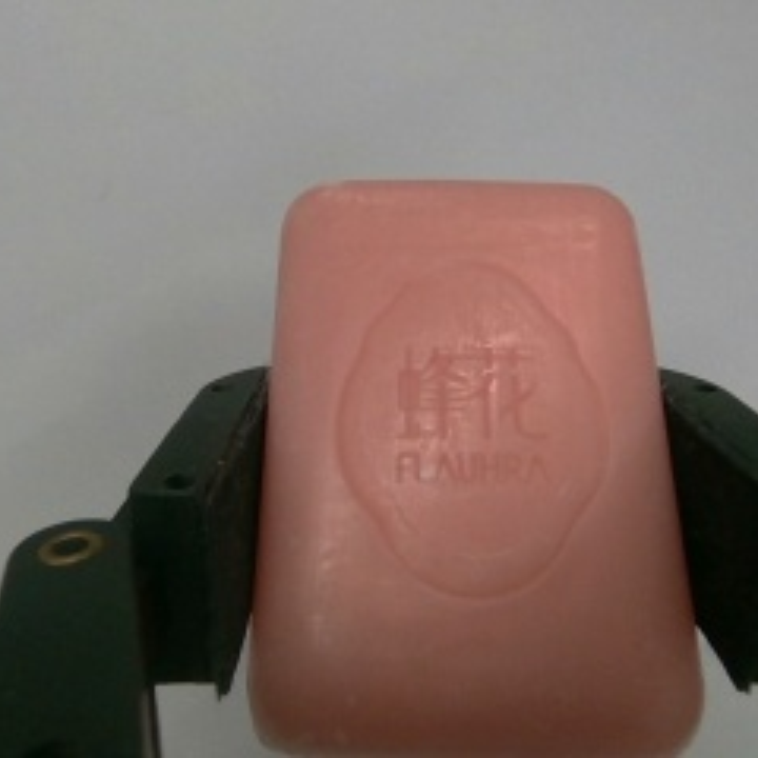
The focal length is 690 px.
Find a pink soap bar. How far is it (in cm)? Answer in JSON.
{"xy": [472, 617], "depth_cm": 7.0}
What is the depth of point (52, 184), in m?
0.203
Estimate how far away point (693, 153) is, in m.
0.216
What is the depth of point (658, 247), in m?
0.200
